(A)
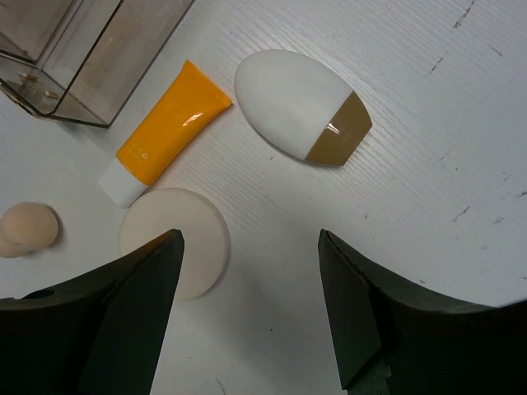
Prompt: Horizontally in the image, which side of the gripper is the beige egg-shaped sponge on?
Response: left

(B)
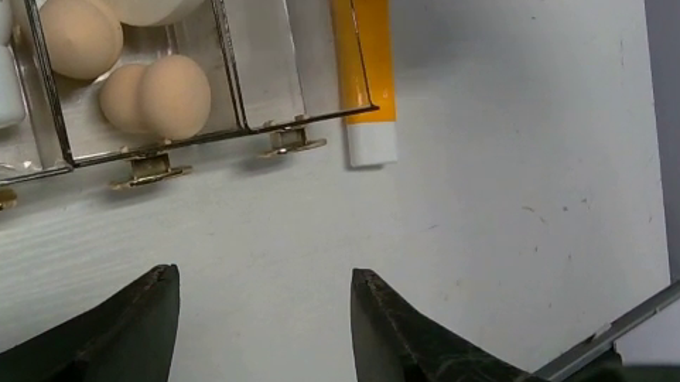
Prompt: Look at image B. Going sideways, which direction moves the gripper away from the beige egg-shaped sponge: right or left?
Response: right

